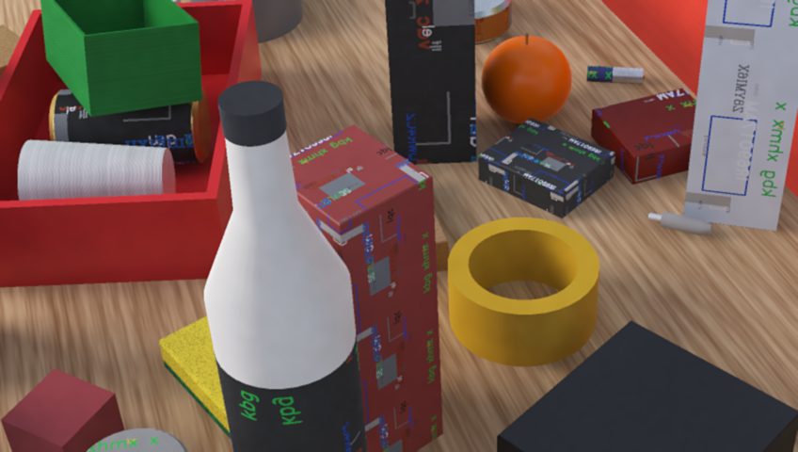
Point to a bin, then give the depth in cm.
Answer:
(125, 55), 96.2 cm

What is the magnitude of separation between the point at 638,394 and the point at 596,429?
41 mm

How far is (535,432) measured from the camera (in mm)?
755

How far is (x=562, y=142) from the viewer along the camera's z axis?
1.019 meters

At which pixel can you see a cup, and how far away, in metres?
(92,170), 0.952 metres

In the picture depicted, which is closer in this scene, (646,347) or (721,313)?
(646,347)

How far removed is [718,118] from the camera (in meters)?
0.909

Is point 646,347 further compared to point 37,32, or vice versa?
point 37,32

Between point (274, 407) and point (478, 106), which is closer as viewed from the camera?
point (274, 407)

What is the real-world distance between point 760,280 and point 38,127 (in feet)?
2.069

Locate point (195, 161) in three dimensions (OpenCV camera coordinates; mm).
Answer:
(-169, -54, 1041)

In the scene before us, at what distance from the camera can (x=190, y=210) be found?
0.905 meters

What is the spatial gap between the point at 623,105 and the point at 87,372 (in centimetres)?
48.8

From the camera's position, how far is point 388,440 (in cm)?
77.3

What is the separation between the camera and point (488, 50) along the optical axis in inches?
46.84

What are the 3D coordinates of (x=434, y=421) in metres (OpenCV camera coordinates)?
(0.022, 0.124, 0.796)

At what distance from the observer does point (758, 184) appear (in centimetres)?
93.4

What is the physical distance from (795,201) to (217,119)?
0.495 metres

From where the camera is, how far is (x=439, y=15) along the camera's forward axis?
961 mm
